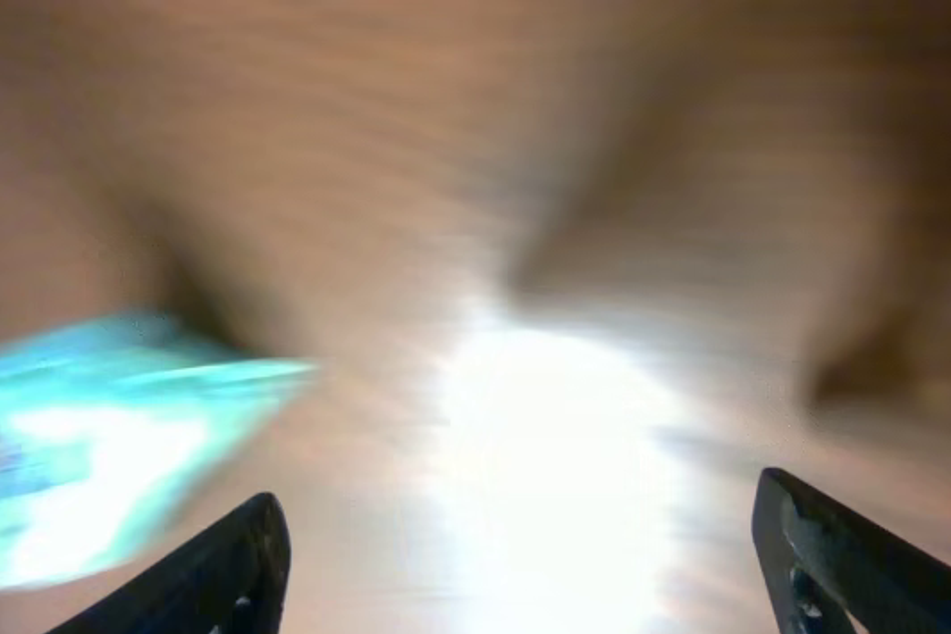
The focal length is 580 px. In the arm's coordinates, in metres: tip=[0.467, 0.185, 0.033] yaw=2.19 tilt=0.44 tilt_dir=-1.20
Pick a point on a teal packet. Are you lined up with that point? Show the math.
Teal packet: at (100, 411)
Spot straight below the gripper: (578, 422)
Error right in the picture ≈ -0.110 m
Error up in the picture ≈ -0.004 m
Picture right, in the arm's axes = (cos(yaw), sin(yaw)) = (cos(2.19), sin(2.19)) = (-0.580, 0.814)
Picture up, in the arm's axes = (-sin(yaw), cos(yaw)) = (-0.814, -0.580)
Move = error right · picture right + error up · picture up = -0.110 · (-0.580, 0.814) + (-0.004) · (-0.814, -0.580) = (0.067, -0.087) m
New position = tip + move = (0.467, 0.185) + (0.067, -0.087) = (0.534, 0.098) m
Length of the move = √(0.067² + (-0.087)²) = 0.110 m
Lined up (within 0.02 m)? 0.110 ≥ 0.02, so no
